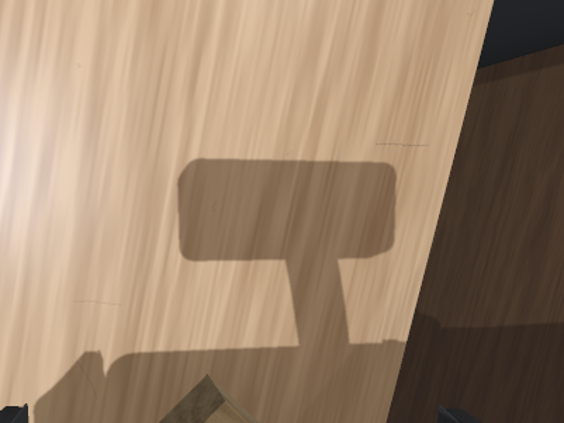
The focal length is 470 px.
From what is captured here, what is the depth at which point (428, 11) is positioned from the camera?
0.772 ft

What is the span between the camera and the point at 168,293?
0.193 meters

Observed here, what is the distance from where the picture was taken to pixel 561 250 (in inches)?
19.70

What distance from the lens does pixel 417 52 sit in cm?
23.5

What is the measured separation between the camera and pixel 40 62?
6.66 inches

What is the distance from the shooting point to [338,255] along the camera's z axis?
0.225 m

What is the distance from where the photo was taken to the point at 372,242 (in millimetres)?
232
